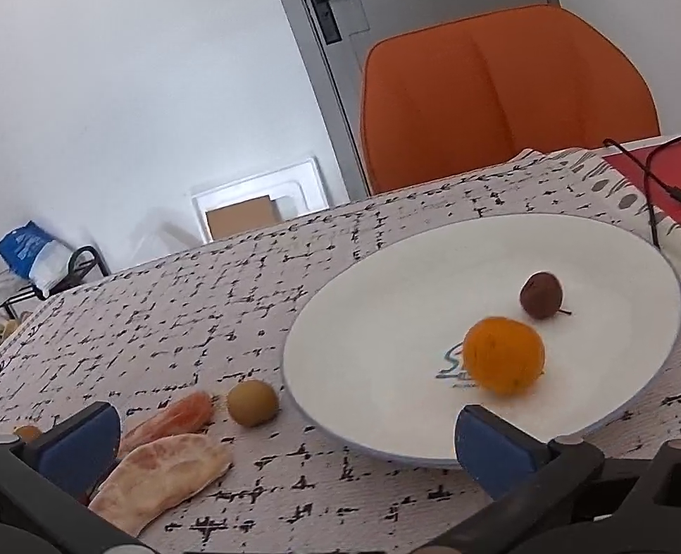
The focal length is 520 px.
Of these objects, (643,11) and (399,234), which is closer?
(399,234)

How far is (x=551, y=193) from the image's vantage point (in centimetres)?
42.8

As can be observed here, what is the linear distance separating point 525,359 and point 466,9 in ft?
5.25

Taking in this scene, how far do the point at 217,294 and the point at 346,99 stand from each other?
1.35m

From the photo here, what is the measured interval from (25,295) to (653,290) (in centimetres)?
218.9

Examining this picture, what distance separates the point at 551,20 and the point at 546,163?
1.340ft

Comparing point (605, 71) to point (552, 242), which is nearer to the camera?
point (552, 242)

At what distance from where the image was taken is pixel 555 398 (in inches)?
8.88

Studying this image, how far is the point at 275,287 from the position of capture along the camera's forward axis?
0.43 metres

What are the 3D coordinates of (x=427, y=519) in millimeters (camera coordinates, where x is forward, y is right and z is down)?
(195, 37, 97)

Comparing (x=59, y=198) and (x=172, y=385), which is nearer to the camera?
(x=172, y=385)

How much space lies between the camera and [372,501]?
211 millimetres

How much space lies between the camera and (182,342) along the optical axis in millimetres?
382

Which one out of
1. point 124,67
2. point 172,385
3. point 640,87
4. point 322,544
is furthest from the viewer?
point 124,67

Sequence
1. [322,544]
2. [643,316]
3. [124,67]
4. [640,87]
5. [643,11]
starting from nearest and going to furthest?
[322,544], [643,316], [640,87], [643,11], [124,67]

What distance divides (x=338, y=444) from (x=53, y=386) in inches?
10.51

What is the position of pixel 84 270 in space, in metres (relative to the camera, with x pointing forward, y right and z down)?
(1.829, -0.964, -0.027)

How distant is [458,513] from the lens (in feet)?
0.63

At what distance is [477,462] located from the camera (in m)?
0.11

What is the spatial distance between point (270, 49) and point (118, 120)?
0.60 metres

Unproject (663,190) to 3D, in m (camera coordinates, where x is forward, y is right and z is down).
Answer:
(0.378, 0.274, -0.072)

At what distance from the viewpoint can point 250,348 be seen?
1.149 ft

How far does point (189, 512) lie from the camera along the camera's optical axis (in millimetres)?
232
